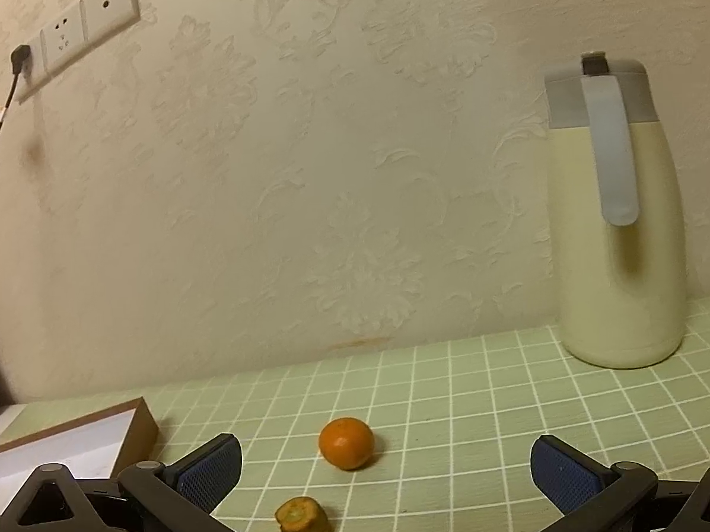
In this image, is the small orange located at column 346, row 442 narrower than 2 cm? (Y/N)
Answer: N.
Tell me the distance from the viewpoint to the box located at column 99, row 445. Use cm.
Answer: 44.1 cm.
